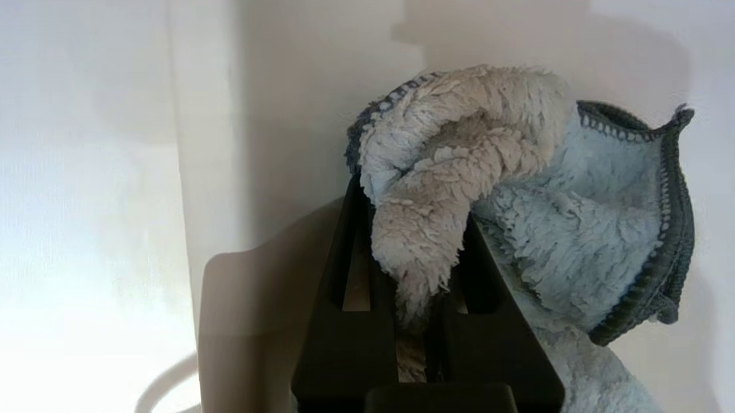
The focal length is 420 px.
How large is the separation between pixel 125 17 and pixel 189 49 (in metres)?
0.025

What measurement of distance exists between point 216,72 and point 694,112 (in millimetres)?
167

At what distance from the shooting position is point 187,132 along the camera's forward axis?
148 mm

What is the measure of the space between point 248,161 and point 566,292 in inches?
4.42

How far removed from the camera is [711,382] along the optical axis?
0.156 meters

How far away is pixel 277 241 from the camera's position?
0.480ft

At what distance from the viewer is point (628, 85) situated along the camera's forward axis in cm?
14.6

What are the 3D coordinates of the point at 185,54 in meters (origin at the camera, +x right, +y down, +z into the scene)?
(-0.063, -0.053, 0.145)

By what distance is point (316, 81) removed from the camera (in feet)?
0.458

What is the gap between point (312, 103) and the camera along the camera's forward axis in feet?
0.461

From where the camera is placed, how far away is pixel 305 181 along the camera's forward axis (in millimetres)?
144

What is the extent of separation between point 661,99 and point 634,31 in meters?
0.025

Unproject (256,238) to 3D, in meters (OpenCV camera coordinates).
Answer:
(-0.039, 0.011, 0.148)

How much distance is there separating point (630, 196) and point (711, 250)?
0.047 metres

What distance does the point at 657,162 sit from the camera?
133 millimetres

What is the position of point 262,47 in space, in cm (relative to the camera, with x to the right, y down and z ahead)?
(-3.6, -5.4, 14.1)

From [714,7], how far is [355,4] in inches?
4.90

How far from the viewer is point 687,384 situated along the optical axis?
15.6 cm
